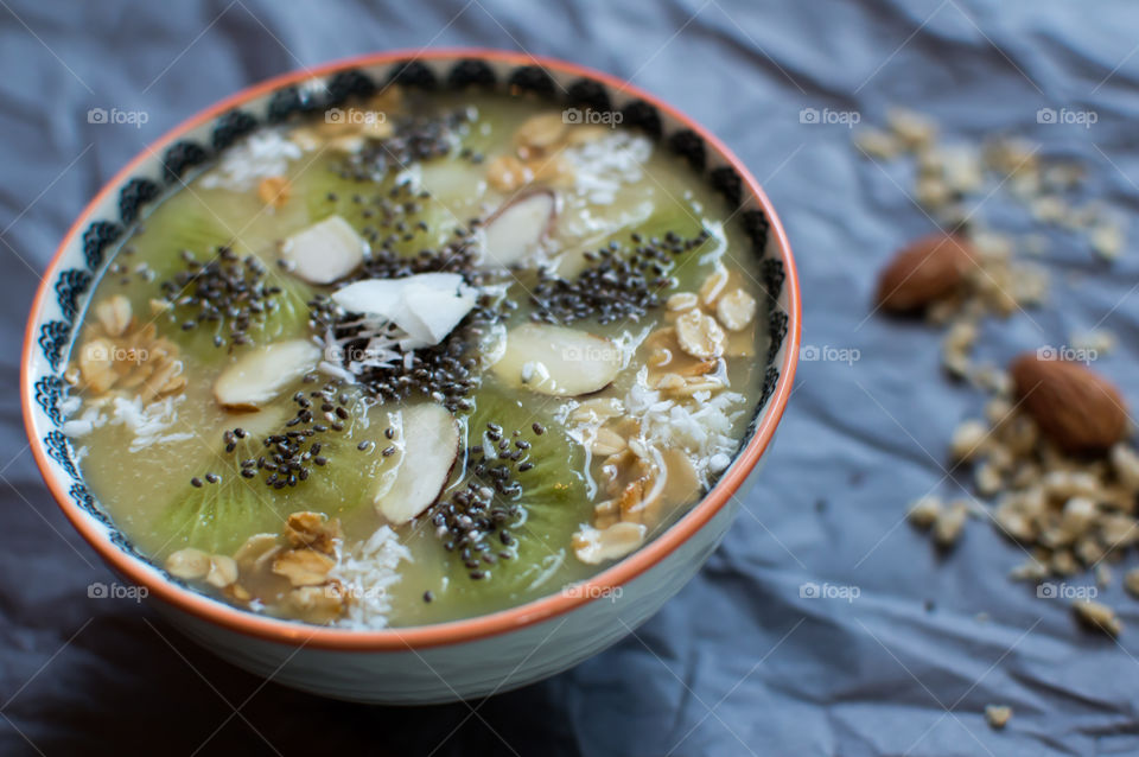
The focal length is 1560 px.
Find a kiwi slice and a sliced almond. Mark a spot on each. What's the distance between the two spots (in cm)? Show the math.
Kiwi slice: at (266, 502), depth: about 25.2 cm
Sliced almond: at (558, 360), depth: about 26.6 cm
Difference in the image plane: about 5.2 cm
Depth difference = 26.6 - 25.2 = 1.4 cm
Total distance = sqrt(difference in the image plane^2 + depth difference^2) = sqrt(5.2^2 + 1.4^2) = 5.4 cm
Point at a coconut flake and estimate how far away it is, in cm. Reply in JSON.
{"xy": [409, 307], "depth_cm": 26.3}
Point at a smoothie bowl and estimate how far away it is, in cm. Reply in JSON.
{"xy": [413, 371], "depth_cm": 26.3}
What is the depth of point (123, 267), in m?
0.29
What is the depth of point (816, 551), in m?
0.31
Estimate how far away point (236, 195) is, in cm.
29.9
